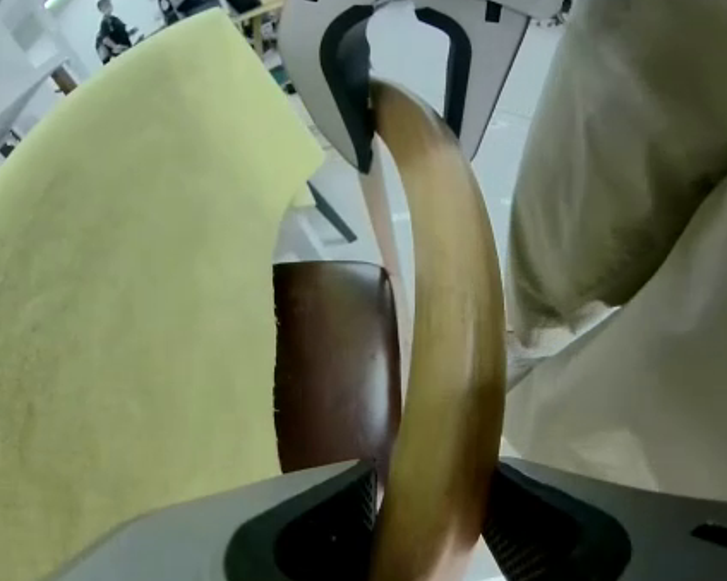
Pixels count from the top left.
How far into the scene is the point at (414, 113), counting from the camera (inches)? 4.8 in.
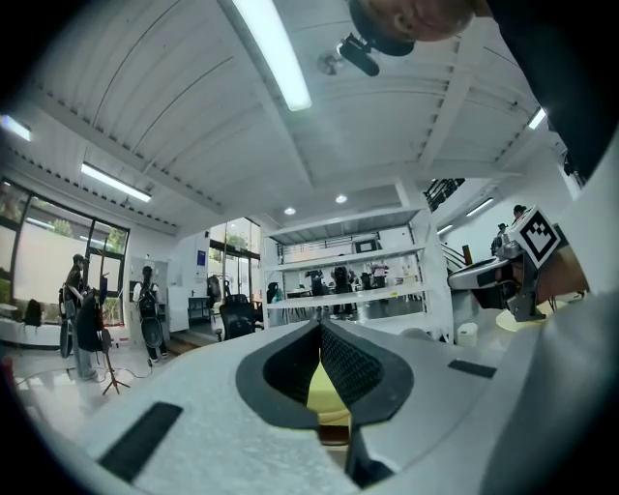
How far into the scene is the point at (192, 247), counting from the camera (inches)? 139.3 in.
